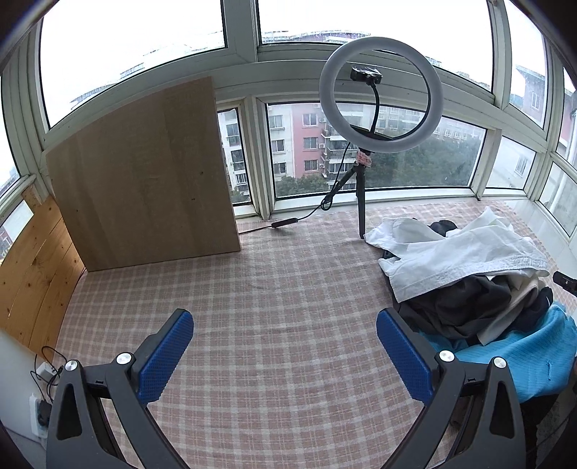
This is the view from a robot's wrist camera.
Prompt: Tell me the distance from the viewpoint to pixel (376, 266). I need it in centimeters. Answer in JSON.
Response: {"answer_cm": 46.4}

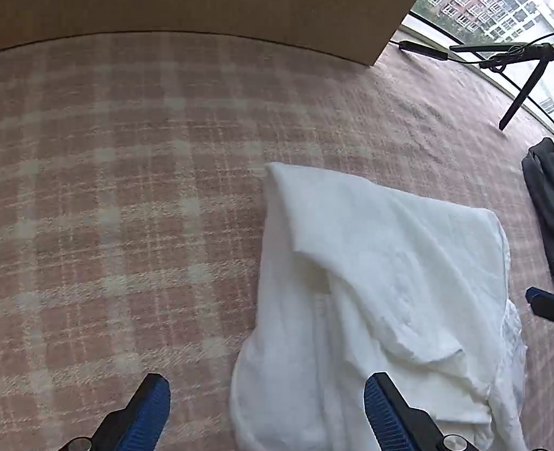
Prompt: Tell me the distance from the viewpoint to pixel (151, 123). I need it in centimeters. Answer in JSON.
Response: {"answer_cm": 19.3}

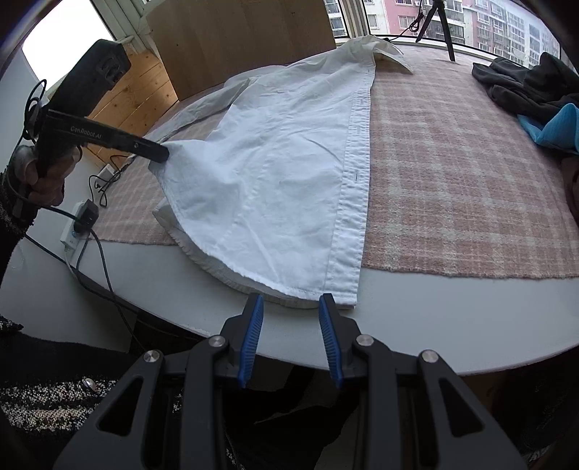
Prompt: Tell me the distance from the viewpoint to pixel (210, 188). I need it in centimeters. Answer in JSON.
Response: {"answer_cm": 19.9}

